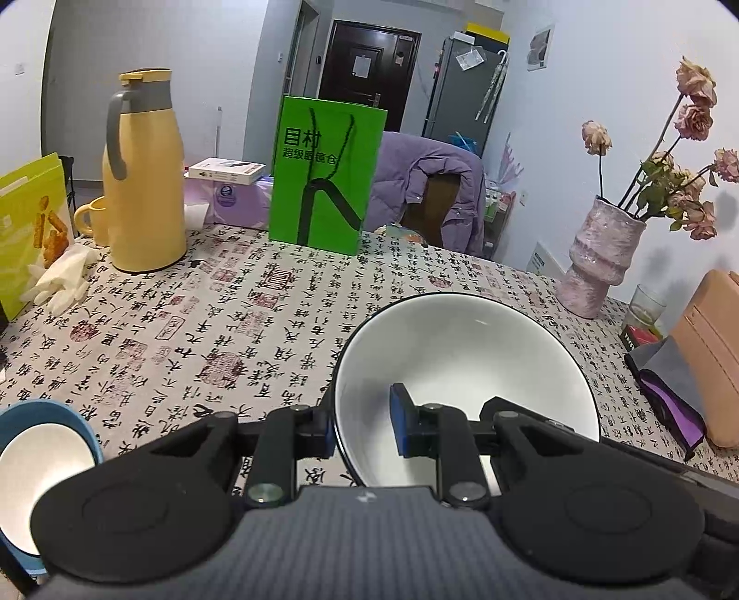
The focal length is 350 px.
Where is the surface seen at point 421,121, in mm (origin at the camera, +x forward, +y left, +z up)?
(4135, -711, 2490)

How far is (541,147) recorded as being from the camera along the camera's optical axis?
164.9 cm

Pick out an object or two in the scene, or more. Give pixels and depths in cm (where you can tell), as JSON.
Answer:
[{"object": "patterned tablecloth", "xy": [185, 333], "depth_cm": 38.6}, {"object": "green paper bag", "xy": [324, 178], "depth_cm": 56.6}, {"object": "glass", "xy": [647, 308]}, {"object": "yellow thermos jug", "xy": [142, 181], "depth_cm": 39.1}, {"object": "large white bowl", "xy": [467, 361], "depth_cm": 16.8}]

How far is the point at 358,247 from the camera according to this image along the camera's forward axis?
0.676 m

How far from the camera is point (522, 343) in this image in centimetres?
15.6

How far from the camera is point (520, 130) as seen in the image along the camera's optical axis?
1958mm

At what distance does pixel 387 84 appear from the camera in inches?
154.04

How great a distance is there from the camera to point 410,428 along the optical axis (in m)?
0.102

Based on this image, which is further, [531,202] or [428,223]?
[531,202]

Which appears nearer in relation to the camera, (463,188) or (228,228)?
(228,228)

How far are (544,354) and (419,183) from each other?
3.783 ft

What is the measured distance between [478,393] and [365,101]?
4.805 metres

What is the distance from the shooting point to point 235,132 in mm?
2399

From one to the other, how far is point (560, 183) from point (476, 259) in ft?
3.544

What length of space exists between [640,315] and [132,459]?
2.760ft

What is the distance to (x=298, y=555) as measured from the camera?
0.141 feet

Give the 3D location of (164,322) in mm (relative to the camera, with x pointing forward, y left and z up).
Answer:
(392, 264, -20)

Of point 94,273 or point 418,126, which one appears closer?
point 94,273
